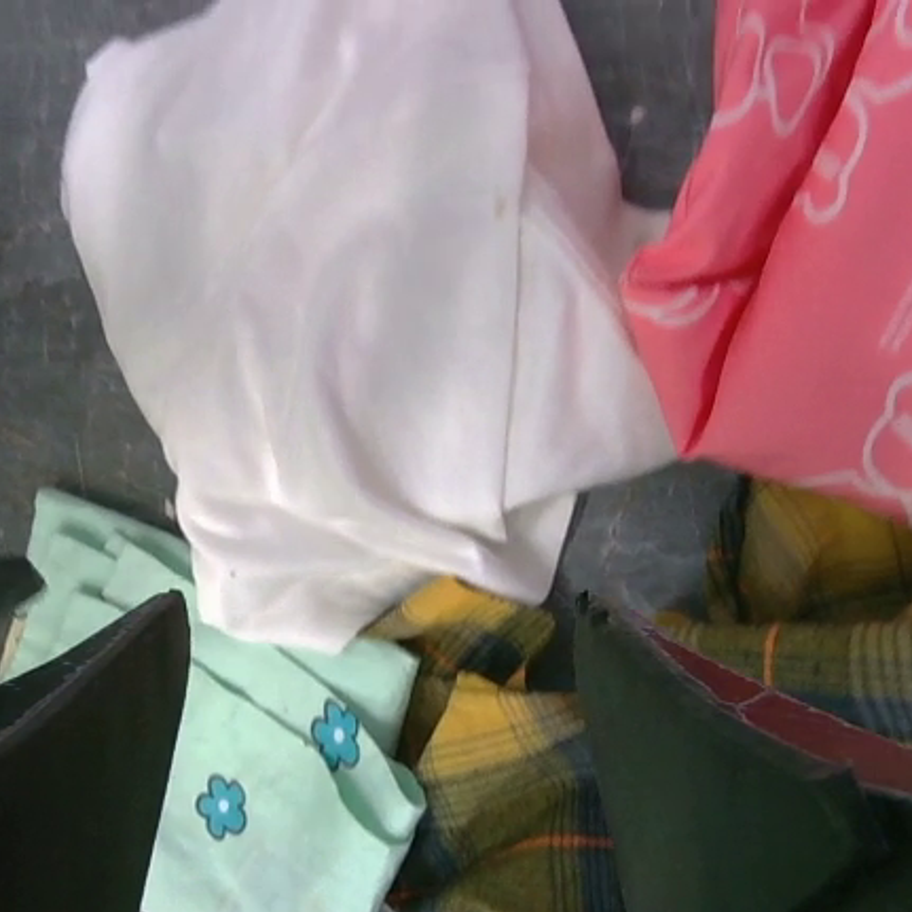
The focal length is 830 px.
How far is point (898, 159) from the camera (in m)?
0.194
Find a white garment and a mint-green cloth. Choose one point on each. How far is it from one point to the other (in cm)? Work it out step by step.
White garment: pixel (354, 227), depth ≈ 24.8 cm
Mint-green cloth: pixel (293, 813), depth ≈ 30.4 cm
Offset in the image plane ≈ 19.8 cm
Depth offset = 30.4 - 24.8 = 5.6 cm
Straight-line distance = √(offset in the image plane² + depth offset²) = √(19.8² + 5.6²) = 20.6 cm
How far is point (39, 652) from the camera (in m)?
0.349
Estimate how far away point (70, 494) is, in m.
0.353
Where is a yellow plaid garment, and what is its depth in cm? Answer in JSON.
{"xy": [508, 887], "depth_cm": 24.7}
